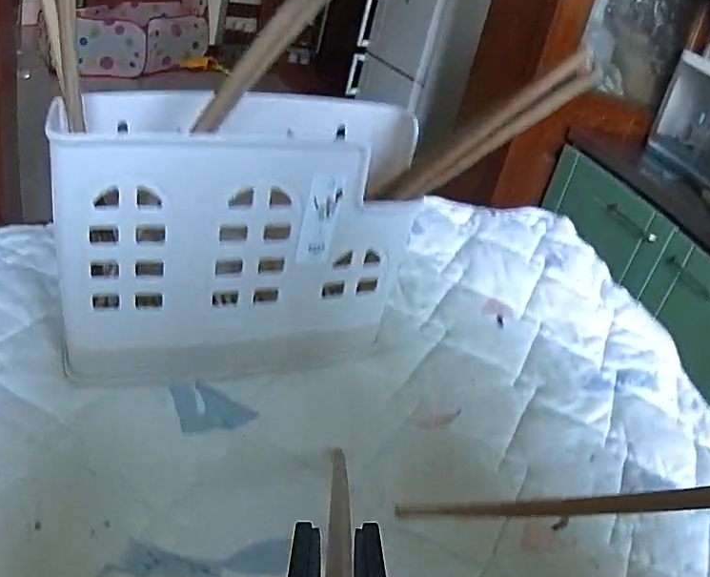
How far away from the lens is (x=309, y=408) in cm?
31.8

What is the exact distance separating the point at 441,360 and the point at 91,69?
3772mm

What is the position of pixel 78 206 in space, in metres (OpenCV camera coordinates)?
(-0.122, -0.041, 0.243)

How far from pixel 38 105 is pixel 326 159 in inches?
128.10

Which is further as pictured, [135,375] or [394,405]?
[394,405]

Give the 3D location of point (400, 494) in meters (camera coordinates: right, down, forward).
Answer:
(0.023, 0.102, 0.280)

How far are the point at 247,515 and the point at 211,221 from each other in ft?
0.449

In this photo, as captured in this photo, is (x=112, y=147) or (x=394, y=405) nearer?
(x=112, y=147)

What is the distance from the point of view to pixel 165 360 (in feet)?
1.002

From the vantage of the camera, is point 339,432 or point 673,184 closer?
point 339,432

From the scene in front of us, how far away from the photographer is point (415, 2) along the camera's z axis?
1.912 metres

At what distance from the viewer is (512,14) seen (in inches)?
50.44

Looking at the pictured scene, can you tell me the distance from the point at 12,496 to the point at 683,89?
5.225 feet

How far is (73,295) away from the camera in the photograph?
268 millimetres

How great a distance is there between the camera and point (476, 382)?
14.52 inches

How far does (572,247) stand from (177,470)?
436 mm

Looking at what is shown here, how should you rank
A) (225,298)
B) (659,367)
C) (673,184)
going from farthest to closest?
1. (673,184)
2. (659,367)
3. (225,298)

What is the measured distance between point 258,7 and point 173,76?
2.837 feet

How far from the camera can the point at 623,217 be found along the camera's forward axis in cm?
116.6

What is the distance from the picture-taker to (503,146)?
1329mm

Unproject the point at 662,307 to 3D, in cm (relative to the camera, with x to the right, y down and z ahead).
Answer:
(61.5, 1.7, 106.8)

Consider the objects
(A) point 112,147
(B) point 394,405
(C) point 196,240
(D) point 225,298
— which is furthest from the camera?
(B) point 394,405

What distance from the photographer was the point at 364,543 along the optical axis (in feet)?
0.350
